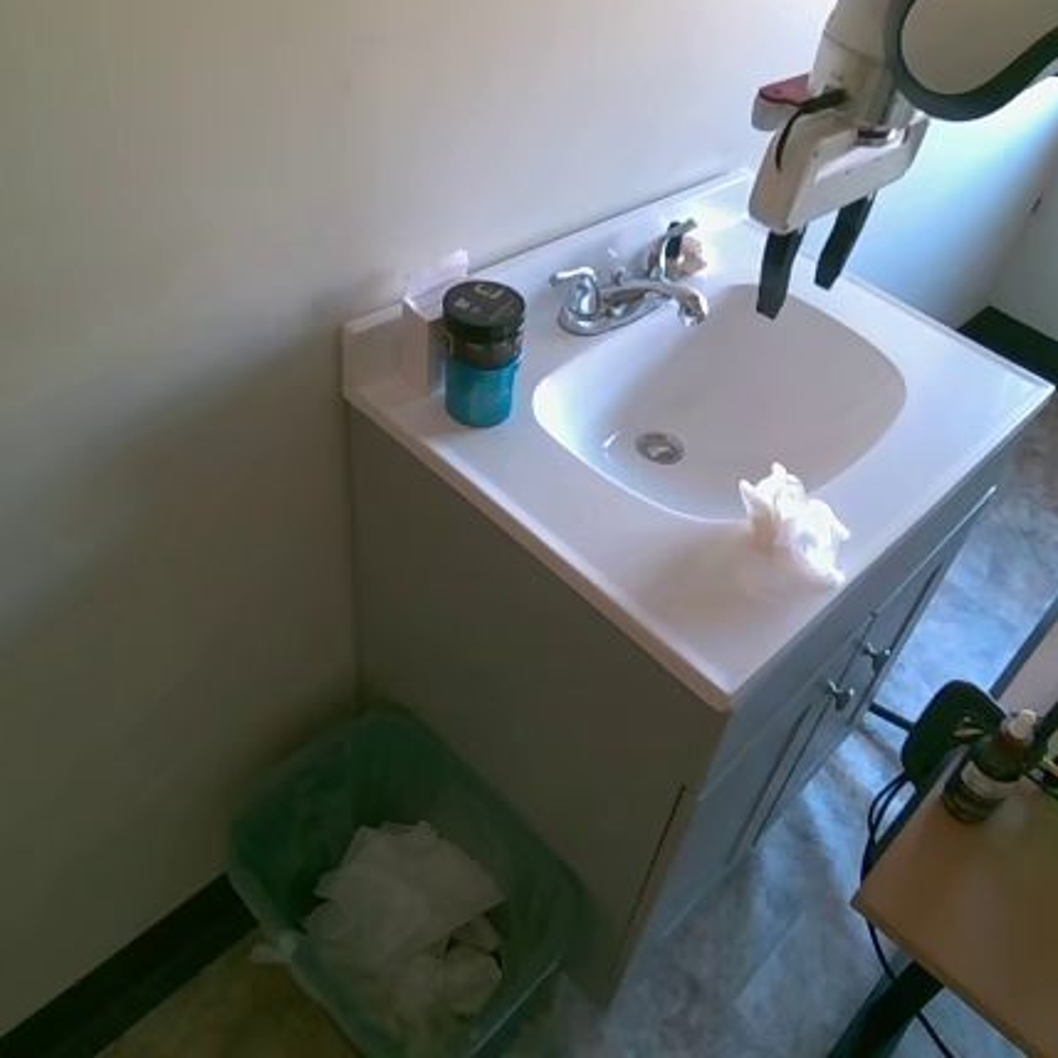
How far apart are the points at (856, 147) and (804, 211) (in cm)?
6.7
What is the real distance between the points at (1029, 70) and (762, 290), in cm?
29.1
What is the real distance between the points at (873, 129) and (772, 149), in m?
0.086
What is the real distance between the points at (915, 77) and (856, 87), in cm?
11.4
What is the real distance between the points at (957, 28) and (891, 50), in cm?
5.3
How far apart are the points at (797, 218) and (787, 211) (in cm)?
2.0
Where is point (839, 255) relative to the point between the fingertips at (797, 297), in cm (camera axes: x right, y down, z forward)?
3.7, -3.7, -0.2
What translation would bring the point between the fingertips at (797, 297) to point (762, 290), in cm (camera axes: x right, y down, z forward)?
-3.8, 0.1, -4.2
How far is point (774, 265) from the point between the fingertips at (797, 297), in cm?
7.6
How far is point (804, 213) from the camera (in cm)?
73.3
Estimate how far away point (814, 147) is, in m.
0.688
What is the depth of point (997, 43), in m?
0.549
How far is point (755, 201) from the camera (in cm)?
72.3
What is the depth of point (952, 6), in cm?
55.3
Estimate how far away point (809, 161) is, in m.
0.693
